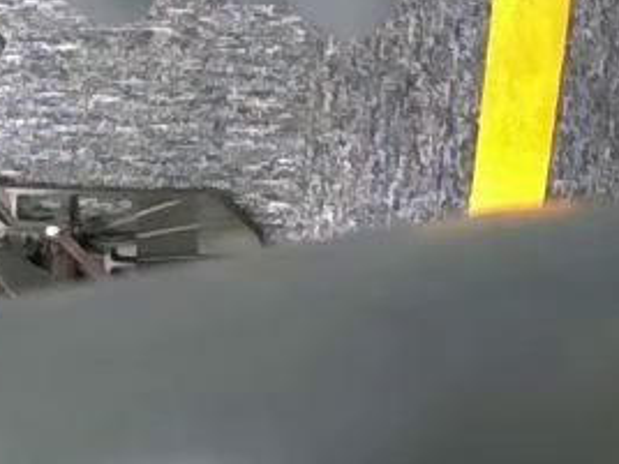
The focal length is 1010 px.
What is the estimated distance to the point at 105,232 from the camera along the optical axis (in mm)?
699

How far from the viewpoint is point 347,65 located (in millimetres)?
688

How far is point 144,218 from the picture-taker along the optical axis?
69.8 cm

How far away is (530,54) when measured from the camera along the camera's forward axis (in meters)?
0.688

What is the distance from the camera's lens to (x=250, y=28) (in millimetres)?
681

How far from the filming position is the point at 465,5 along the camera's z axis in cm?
68.0

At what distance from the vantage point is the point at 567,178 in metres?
0.707
